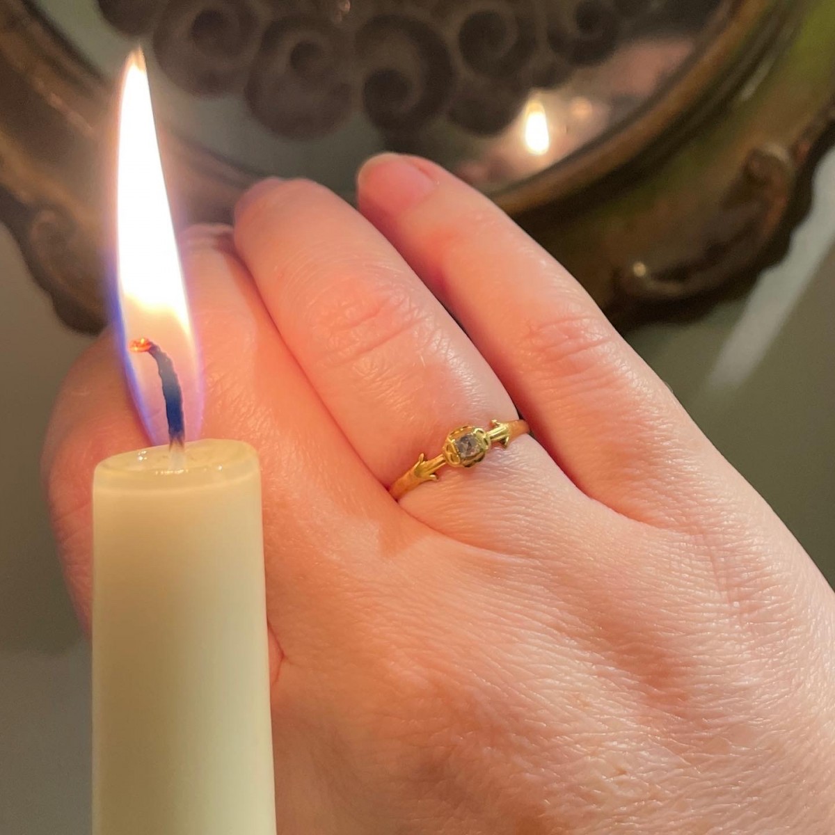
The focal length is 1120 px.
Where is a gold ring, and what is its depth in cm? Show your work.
Location: (458, 451)
Edges: (388, 490), (522, 420)
Size in pixels = sqrt((522 - 388)**2 + (490 - 420)**2) = 151 px
Real size ~ 2.1 cm
Depth = focal length * real size / size in pixels = 1120 * 2.1 / 151 = 15.6 cm
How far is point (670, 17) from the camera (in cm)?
20.2
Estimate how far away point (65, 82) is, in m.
0.189
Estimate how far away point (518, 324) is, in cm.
17.4
